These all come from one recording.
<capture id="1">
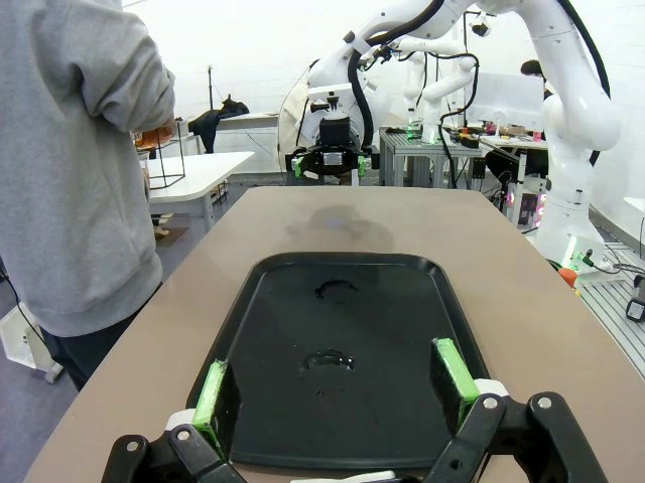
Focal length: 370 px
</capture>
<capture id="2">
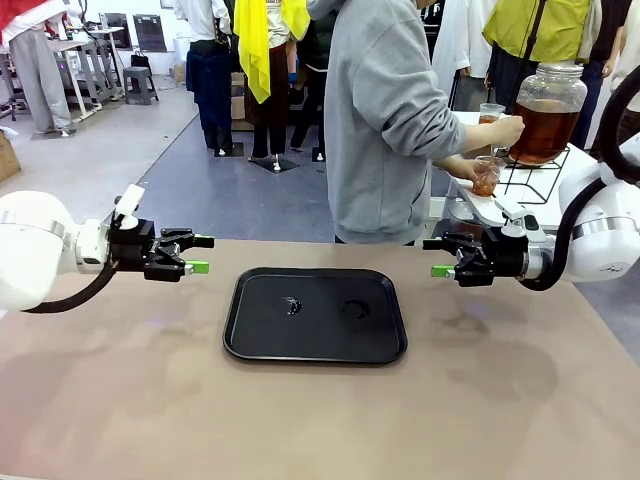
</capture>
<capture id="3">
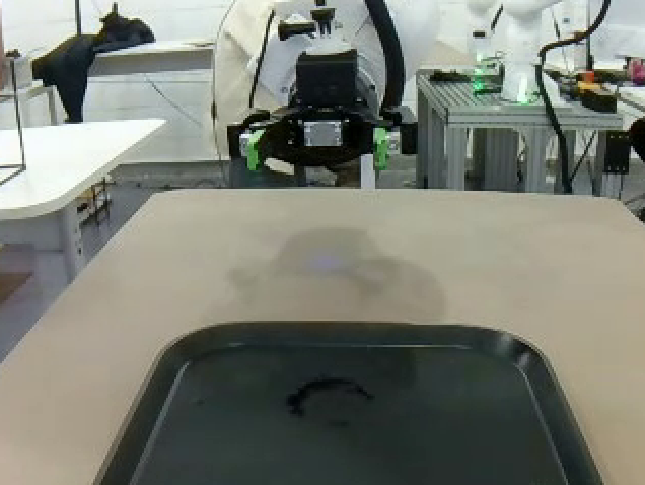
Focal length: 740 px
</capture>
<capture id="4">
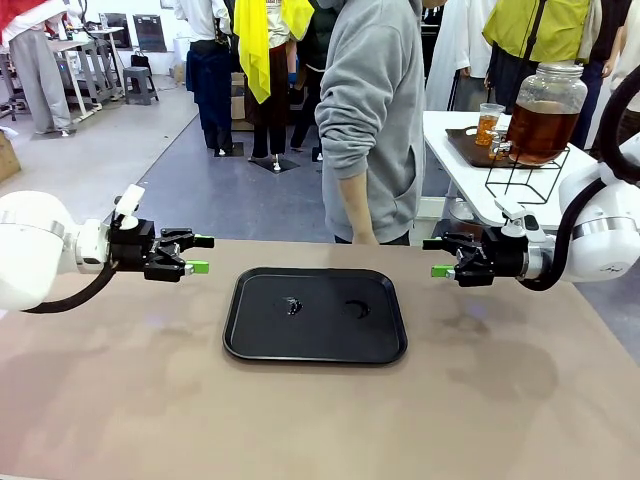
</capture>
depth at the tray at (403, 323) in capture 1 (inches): 16
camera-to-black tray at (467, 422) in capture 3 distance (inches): 17
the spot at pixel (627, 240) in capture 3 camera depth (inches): 29
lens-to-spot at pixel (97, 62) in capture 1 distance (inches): 13
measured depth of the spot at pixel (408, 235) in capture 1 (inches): 24
